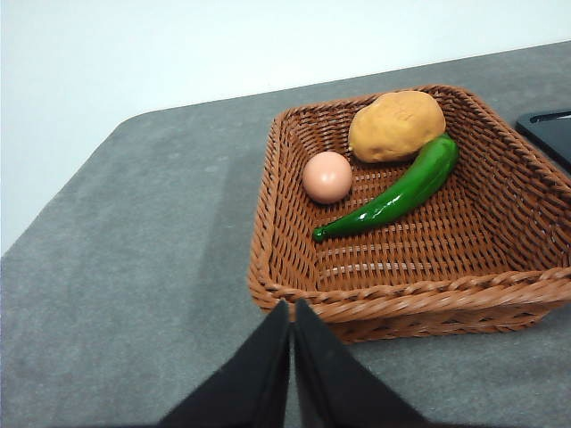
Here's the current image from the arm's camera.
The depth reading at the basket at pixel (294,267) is 26.5 centimeters.
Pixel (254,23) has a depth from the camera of 64.0 centimeters.
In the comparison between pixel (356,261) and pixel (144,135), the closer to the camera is pixel (356,261).
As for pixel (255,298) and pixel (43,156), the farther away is pixel (43,156).
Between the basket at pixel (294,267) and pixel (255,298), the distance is 5.7 centimeters.
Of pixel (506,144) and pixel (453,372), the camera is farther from pixel (506,144).
